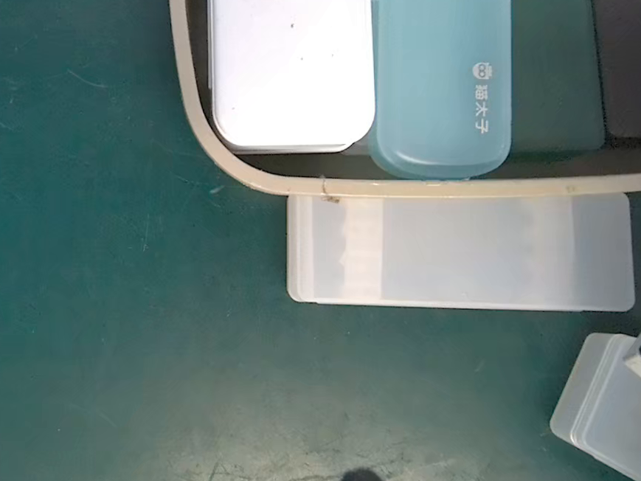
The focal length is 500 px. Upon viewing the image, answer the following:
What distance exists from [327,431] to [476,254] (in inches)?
5.29

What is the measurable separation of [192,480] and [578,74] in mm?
326

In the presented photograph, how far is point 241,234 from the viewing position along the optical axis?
321 mm

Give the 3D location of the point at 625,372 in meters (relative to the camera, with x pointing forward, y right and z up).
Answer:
(0.356, 0.159, -0.065)

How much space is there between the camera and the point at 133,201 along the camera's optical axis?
0.991 ft

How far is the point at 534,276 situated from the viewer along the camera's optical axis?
349mm

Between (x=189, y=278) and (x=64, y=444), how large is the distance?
12.6 centimetres

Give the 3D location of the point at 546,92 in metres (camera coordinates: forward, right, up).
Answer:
(0.343, 0.125, 0.084)

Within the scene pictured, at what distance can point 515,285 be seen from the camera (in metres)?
0.35

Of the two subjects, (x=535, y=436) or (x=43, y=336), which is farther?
(x=535, y=436)

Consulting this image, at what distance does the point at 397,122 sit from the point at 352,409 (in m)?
0.17

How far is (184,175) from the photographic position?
31.1cm

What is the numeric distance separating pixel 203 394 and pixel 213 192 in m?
0.12

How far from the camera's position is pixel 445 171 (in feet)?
1.01

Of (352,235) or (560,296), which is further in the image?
(560,296)

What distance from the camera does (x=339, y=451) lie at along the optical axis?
0.34 m

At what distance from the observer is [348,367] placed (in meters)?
0.34

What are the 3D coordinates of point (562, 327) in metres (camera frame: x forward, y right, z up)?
(0.378, 0.138, -0.047)

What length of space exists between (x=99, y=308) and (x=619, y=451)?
1.000 ft

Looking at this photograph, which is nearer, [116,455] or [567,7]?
[116,455]

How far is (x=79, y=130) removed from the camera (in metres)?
0.29
